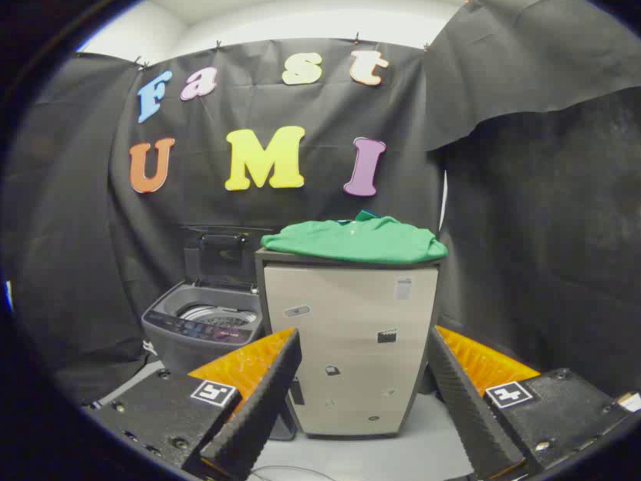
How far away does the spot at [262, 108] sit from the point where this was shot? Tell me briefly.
Close to 97.2 centimetres.
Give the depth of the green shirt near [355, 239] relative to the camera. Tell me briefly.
Close to 53.2 centimetres.
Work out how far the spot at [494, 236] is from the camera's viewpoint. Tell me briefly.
65.3 centimetres.
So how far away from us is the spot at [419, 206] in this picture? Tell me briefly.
Maybe 102.3 centimetres.
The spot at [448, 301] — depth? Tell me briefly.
98.4 centimetres from the camera.
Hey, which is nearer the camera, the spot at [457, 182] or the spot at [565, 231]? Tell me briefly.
The spot at [565, 231] is closer.
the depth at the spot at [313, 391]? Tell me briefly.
55.0 centimetres.
